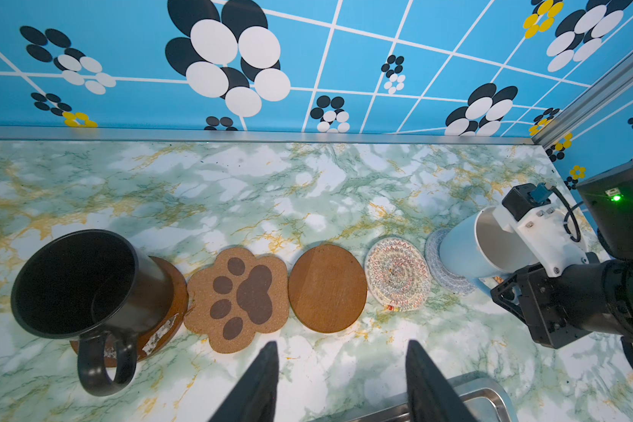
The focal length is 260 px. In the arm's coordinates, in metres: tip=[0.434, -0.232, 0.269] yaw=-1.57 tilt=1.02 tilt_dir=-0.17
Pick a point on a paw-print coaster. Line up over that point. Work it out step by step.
Paw-print coaster: at (237, 292)
Spot straight below the gripper: (282, 365)
Gap right in the picture ≈ -0.064 m
Gap up in the picture ≈ 0.076 m
Picture right, in the arm's axes = (cos(yaw), sin(yaw)) = (cos(-1.57), sin(-1.57)) = (0.001, -1.000)
Picture up, in the arm's axes = (-sin(yaw), cos(yaw)) = (1.000, 0.001)
Move = gap right × picture right + gap up × picture up = -0.064 × (0.001, -1.000) + 0.076 × (1.000, 0.001) = (0.076, 0.064) m
Goal = tip + move = (0.434, -0.232) + (0.076, 0.064) = (0.510, -0.168) m
Length of the move = √(0.076² + 0.064²) = 0.099 m
Lined up to begin with (within 0.02 m)? 0.099 ≥ 0.02, so no
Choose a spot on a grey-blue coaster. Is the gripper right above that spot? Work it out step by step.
Grey-blue coaster: at (450, 281)
Spot straight below the gripper: (282, 365)
Gap right in the picture ≈ 0.247 m
Gap up in the picture ≈ 0.106 m
Picture right, in the arm's axes = (cos(yaw), sin(yaw)) = (cos(-1.57), sin(-1.57)) = (0.001, -1.000)
Picture up, in the arm's axes = (-sin(yaw), cos(yaw)) = (1.000, 0.001)
Move = gap right × picture right + gap up × picture up = 0.247 × (0.001, -1.000) + 0.106 × (1.000, 0.001) = (0.106, -0.247) m
Goal = tip + move = (0.434, -0.232) + (0.106, -0.247) = (0.540, -0.479) m
Length of the move = √(0.106² + (-0.247)²) = 0.269 m
Lined up (within 0.02 m)? 0.269 ≥ 0.02, so no
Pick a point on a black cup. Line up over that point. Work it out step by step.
Black cup: at (93, 289)
Spot straight below the gripper: (282, 365)
Gap right in the picture ≈ -0.207 m
Gap up in the picture ≈ 0.066 m
Picture right, in the arm's axes = (cos(yaw), sin(yaw)) = (cos(-1.57), sin(-1.57)) = (0.001, -1.000)
Picture up, in the arm's axes = (-sin(yaw), cos(yaw)) = (1.000, 0.001)
Move = gap right × picture right + gap up × picture up = -0.207 × (0.001, -1.000) + 0.066 × (1.000, 0.001) = (0.066, 0.207) m
Goal = tip + move = (0.434, -0.232) + (0.066, 0.207) = (0.500, -0.025) m
Length of the move = √(0.066² + 0.207²) = 0.217 m
Lined up to begin with (within 0.02 m)? 0.217 ≥ 0.02, so no
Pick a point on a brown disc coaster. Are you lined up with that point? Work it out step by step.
Brown disc coaster: at (329, 290)
Spot straight below the gripper: (282, 365)
Gap right in the picture ≈ 0.053 m
Gap up in the picture ≈ 0.083 m
Picture right, in the arm's axes = (cos(yaw), sin(yaw)) = (cos(-1.57), sin(-1.57)) = (0.001, -1.000)
Picture up, in the arm's axes = (-sin(yaw), cos(yaw)) = (1.000, 0.001)
Move = gap right × picture right + gap up × picture up = 0.053 × (0.001, -1.000) + 0.083 × (1.000, 0.001) = (0.083, -0.053) m
Goal = tip + move = (0.434, -0.232) + (0.083, -0.053) = (0.517, -0.285) m
Length of the move = √(0.083² + (-0.053)²) = 0.098 m
Lined up (within 0.02 m)? 0.098 ≥ 0.02, so no
